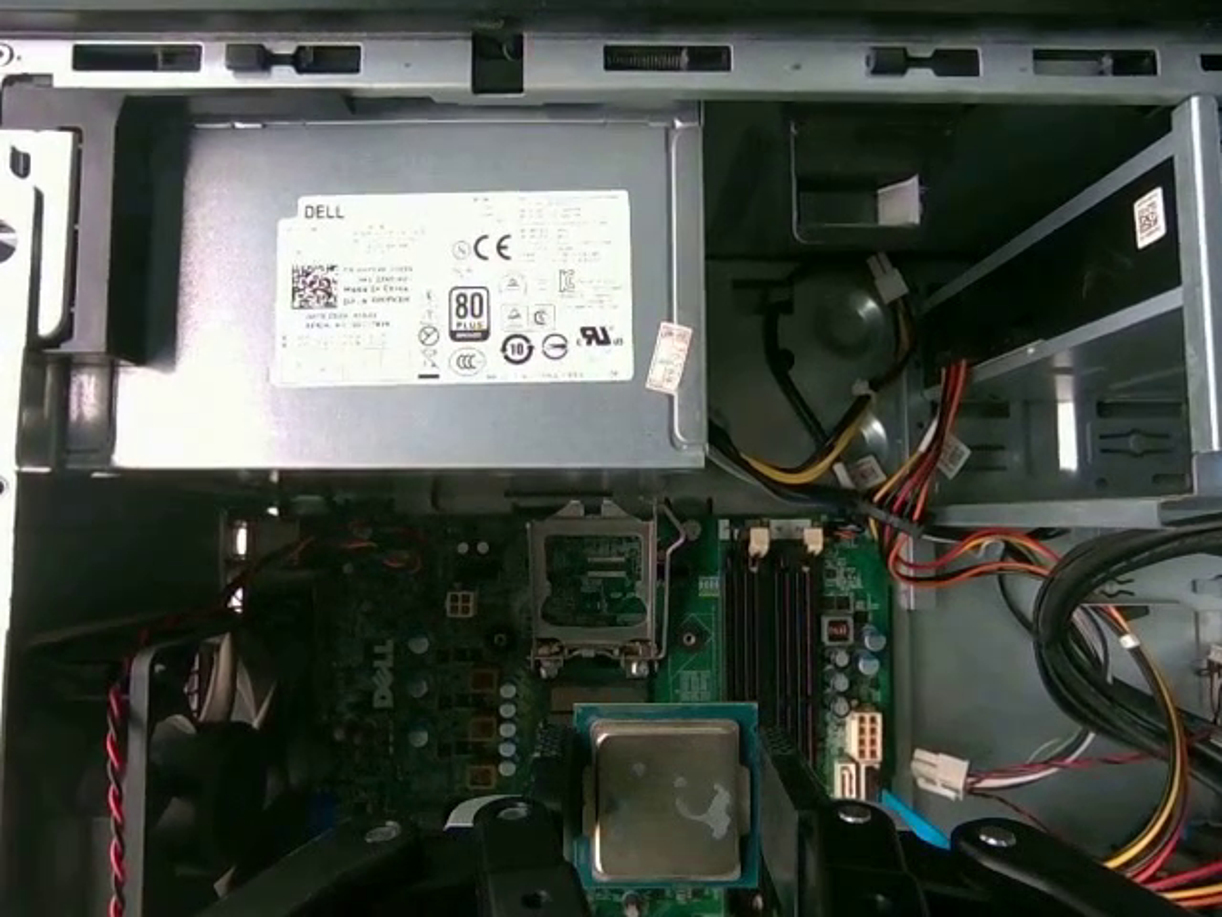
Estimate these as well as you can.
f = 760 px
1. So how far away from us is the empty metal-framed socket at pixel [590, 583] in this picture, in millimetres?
298
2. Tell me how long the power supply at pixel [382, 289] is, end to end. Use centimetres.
11.5
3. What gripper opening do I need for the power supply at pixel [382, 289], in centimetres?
7.8
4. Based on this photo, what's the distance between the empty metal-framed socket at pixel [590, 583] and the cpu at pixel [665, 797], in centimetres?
14.8
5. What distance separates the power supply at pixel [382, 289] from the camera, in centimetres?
16.5
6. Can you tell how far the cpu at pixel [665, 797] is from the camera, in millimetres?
152
